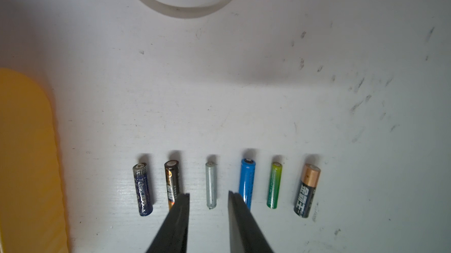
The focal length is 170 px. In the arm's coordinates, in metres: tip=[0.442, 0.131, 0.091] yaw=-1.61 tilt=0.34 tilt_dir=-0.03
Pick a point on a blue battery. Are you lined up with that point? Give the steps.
Blue battery: at (248, 164)
Going straight down, the gripper lands at: (207, 148)
Error right in the image: about 0.039 m
Error up in the image: about -0.010 m
Image right, in the arm's axes = (cos(yaw), sin(yaw)) = (cos(-1.61), sin(-1.61)) = (-0.039, -0.999)
Image up, in the arm's axes = (-sin(yaw), cos(yaw)) = (0.999, -0.039)
Move = error right * image right + error up * image up = 0.039 * (-0.039, -0.999) + (-0.010) * (0.999, -0.039) = (-0.012, -0.039) m
New position = tip + move = (0.442, 0.131) + (-0.012, -0.039) = (0.430, 0.092) m
Distance to move = sqrt((-0.012)^2 + (-0.039)^2) = 0.041 m
Lined up (within 0.02 m)? 0.041 >= 0.02, so no
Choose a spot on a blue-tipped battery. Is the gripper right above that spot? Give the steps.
Blue-tipped battery: at (139, 170)
Going straight down, the gripper lands at: (207, 148)
Error right in the image: about -0.064 m
Error up in the image: about -0.017 m
Image right, in the arm's axes = (cos(yaw), sin(yaw)) = (cos(-1.61), sin(-1.61)) = (-0.039, -0.999)
Image up, in the arm's axes = (-sin(yaw), cos(yaw)) = (0.999, -0.039)
Move = error right * image right + error up * image up = -0.064 * (-0.039, -0.999) + (-0.017) * (0.999, -0.039) = (-0.014, 0.065) m
New position = tip + move = (0.442, 0.131) + (-0.014, 0.065) = (0.428, 0.196) m
Distance to move = sqrt((-0.014)^2 + 0.065^2) = 0.066 m
Lined up (within 0.02 m)? 0.066 >= 0.02, so no
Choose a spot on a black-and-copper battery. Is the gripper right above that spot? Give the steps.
Black-and-copper battery: at (311, 173)
Going straight down, the gripper lands at: (207, 148)
Error right in the image: about 0.101 m
Error up in the image: about -0.018 m
Image right, in the arm's axes = (cos(yaw), sin(yaw)) = (cos(-1.61), sin(-1.61)) = (-0.039, -0.999)
Image up, in the arm's axes = (-sin(yaw), cos(yaw)) = (0.999, -0.039)
Move = error right * image right + error up * image up = 0.101 * (-0.039, -0.999) + (-0.018) * (0.999, -0.039) = (-0.022, -0.100) m
New position = tip + move = (0.442, 0.131) + (-0.022, -0.100) = (0.420, 0.031) m
Distance to move = sqrt((-0.022)^2 + (-0.100)^2) = 0.102 m
Lined up (within 0.02 m)? 0.102 >= 0.02, so no
